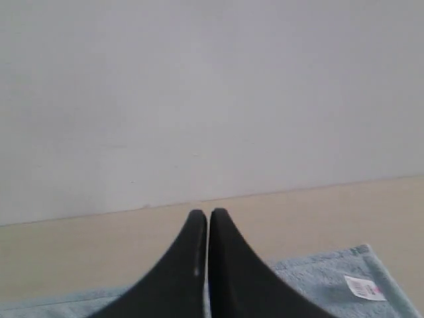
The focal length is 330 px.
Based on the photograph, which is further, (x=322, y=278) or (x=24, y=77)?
(x=24, y=77)

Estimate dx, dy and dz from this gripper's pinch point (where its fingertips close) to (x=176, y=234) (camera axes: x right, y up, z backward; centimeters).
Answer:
(-6.3, -13.4, -48.2)

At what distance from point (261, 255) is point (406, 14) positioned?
1.419ft

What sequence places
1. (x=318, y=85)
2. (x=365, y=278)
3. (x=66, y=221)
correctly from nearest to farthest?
(x=365, y=278)
(x=318, y=85)
(x=66, y=221)

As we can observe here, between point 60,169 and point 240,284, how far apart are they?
2.167 ft

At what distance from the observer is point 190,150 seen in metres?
0.628

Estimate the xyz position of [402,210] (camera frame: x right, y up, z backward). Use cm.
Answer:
(31.9, -10.8, -55.0)

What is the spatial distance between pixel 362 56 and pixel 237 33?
0.208 meters

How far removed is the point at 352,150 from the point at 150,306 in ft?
2.044

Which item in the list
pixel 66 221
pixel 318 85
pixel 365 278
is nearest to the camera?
pixel 365 278

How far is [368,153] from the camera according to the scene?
62.0cm

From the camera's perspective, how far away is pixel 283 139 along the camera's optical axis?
0.612 meters

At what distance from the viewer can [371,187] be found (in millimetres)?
622

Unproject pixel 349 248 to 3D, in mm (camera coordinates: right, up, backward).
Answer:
(207, -156, -493)

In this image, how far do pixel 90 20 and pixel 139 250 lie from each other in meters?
0.394

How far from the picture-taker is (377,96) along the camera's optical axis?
568 mm

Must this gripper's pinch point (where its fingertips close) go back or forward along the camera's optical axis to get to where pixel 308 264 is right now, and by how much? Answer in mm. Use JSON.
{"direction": "forward", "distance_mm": 361}

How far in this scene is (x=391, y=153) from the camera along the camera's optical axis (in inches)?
24.40

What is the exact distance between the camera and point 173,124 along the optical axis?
60.2cm

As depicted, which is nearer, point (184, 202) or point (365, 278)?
point (365, 278)

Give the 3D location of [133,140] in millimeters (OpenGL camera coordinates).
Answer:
(-146, 9, -620)

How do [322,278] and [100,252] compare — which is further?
[100,252]

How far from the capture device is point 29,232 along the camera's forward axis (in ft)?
2.302

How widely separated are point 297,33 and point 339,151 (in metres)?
0.239

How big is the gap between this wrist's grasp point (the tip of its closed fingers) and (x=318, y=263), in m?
0.416

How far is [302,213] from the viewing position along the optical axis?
58.8 centimetres

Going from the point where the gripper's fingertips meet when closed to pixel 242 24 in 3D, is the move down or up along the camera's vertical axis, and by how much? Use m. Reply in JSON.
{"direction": "up", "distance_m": 0.222}
